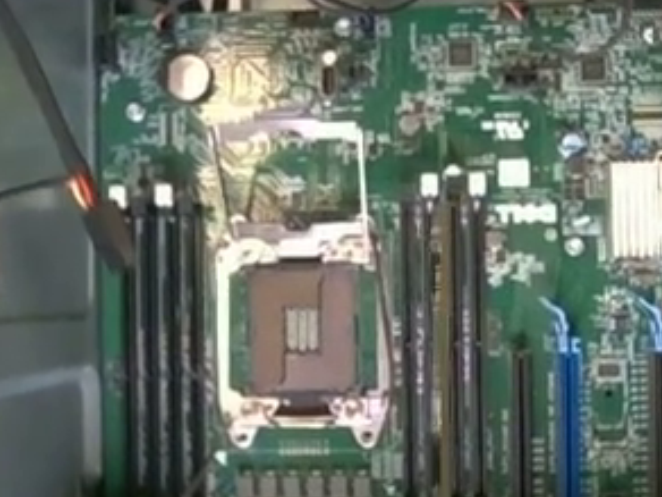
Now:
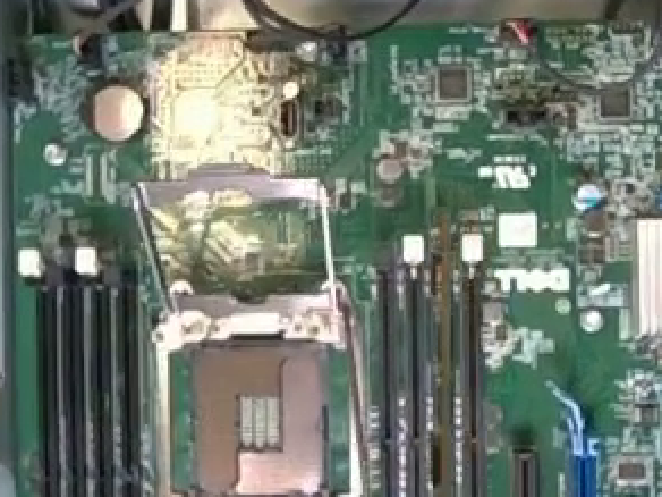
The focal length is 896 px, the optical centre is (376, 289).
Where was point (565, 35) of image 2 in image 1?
[552, 14]
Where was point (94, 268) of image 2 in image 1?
[170, 201]
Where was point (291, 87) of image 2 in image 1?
[330, 56]
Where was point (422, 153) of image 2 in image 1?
[436, 110]
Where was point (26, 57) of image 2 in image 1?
[112, 33]
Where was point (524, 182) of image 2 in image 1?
[519, 134]
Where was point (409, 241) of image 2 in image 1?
[426, 180]
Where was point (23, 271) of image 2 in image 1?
[114, 202]
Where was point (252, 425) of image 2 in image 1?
[296, 333]
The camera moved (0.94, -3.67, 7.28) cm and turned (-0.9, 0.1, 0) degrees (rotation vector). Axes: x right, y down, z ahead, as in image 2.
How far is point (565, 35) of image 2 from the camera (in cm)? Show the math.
In image 1: (552, 14)
Lens distortion: small
Without the rotation = (552, 14) rotated by (0.9, -0.1, 0) degrees = (551, -1)
Parallax in y = -1 − 35 = -36 px
Pixels from centre = -1 − 289 = -290 px
Depth = (focal length × move down − pixels from centre × move ahead) ÷ parallax = (896 × (-3.67) − (-290) × 7.28) ÷ (-36) = (-3288.32 − (-2111.2)) ÷ (-36) = -1177.12 ÷ (-36) = 32.7 cm
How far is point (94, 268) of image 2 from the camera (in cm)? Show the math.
In image 1: (170, 201)
Lens distortion: small
Without the rotation = (170, 201) rotated by (0.9, -0.1, 0) degrees = (168, 187)
Parallax in y = 187 − 268 = -81 px
Pixels from centre = 187 − 289 = -102 px
Depth = (focal length × move down − pixels from centre × move ahead) ÷ parallax = (896 × (-3.67) − (-102) × 7.28) ÷ (-81) = (-3288.32 − (-742.56)) ÷ (-81) = -2545.76 ÷ (-81) = 31.4 cm
